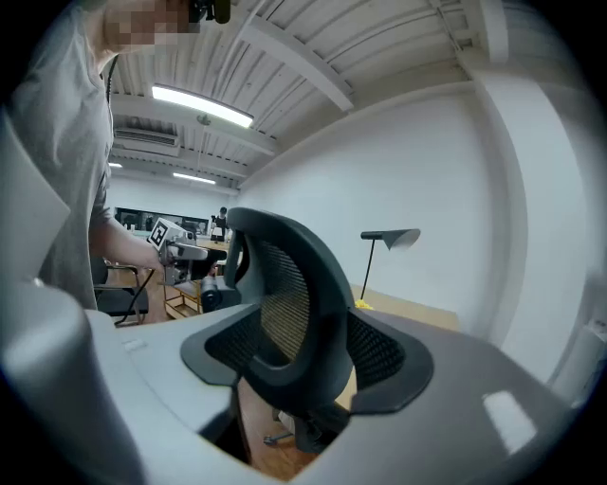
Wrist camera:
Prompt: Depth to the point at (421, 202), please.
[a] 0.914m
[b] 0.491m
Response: [a] 0.914m

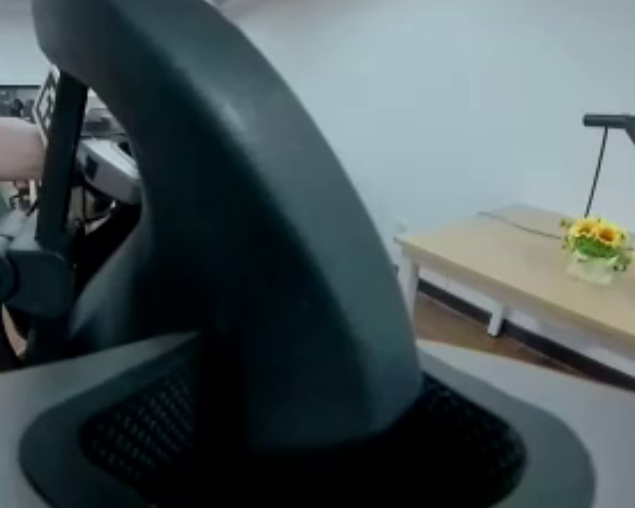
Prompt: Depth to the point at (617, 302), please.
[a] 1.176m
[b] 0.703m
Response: [b] 0.703m

